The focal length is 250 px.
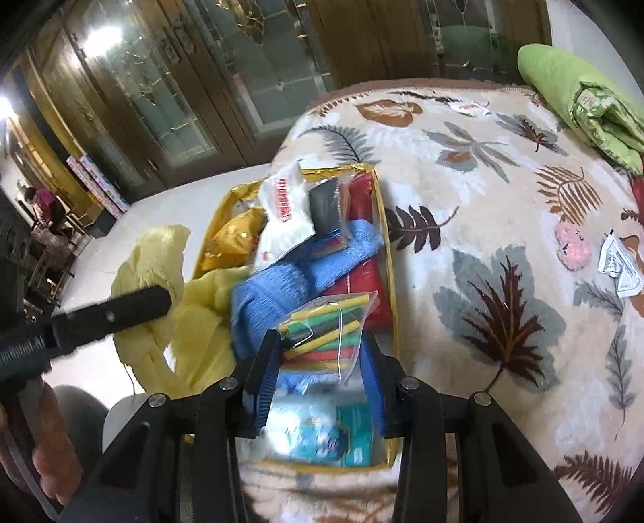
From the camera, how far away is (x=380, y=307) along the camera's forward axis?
181mm

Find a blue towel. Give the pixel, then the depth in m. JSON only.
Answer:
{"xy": [290, 282], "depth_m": 0.183}

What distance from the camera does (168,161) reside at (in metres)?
1.400

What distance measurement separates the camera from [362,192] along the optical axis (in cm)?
24.7

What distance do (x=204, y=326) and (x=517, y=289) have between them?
11.02 inches

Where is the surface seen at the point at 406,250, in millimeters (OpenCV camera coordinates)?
(87, -23, 236)

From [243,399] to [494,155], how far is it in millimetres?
410

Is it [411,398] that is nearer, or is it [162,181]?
[411,398]

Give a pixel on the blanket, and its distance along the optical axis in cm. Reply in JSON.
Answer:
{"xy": [503, 181], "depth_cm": 24.2}

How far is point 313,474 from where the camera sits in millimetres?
153

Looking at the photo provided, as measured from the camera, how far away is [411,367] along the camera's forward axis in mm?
178

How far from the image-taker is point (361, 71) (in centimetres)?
75.5

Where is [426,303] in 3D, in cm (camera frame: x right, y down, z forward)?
(9.4, 2.7, 20.2)

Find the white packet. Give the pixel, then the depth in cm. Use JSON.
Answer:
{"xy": [284, 209], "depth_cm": 20.3}

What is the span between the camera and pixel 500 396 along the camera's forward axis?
14.1cm

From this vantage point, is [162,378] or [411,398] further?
[162,378]

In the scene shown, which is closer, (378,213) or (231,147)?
(378,213)

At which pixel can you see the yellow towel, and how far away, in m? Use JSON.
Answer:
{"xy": [161, 258], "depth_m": 0.132}

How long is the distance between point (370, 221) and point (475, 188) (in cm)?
15.8

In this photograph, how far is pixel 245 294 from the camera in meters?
0.176

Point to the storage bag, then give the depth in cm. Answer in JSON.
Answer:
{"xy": [385, 252], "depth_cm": 19.8}

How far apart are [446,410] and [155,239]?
183 millimetres
